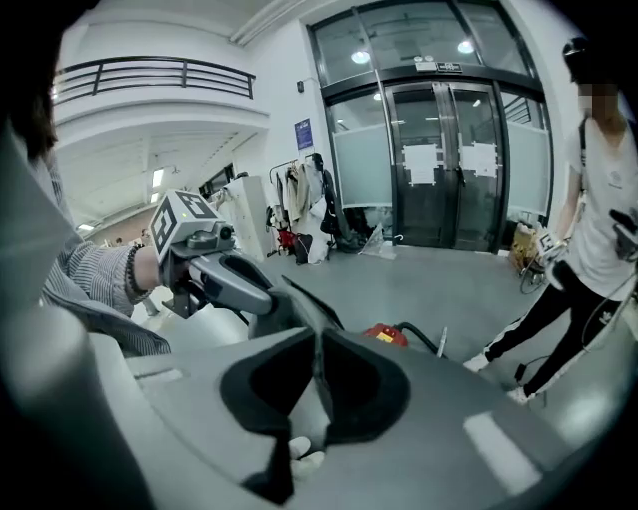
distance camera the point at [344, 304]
The z-distance from the camera to the point at [344, 304] is 54.0 inches.
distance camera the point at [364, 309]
The z-distance from the camera to the point at [364, 309] is 49.9 inches.
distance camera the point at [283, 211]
The z-distance from the camera to the point at [283, 211] is 93.5 inches.
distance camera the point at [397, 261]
The z-distance from the camera to the point at [397, 261] is 74.3 inches.
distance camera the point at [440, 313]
The z-distance from the camera to the point at [440, 313] is 40.2 inches.
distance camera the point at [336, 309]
The z-distance from the camera to the point at [336, 309] is 52.2 inches.
